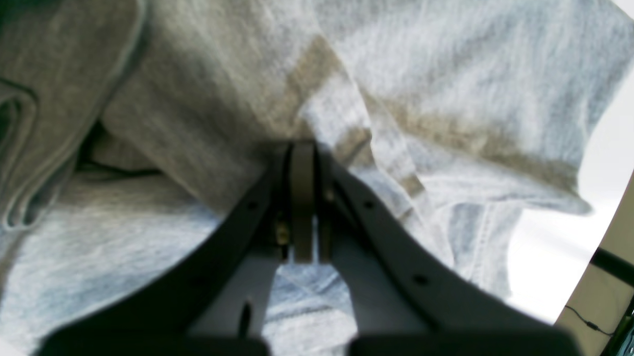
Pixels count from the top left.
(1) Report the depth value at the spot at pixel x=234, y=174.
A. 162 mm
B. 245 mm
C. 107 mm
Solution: C.
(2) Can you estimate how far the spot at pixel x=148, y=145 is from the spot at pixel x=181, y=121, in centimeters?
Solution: 1.4 cm
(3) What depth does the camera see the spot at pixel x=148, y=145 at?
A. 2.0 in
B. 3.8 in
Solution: B.
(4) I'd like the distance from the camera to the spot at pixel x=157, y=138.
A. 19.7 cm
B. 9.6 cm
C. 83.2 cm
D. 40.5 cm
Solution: B.
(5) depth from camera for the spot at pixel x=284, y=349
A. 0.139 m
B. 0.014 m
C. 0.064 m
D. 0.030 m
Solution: A.
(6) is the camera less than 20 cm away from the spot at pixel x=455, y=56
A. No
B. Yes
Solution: B.
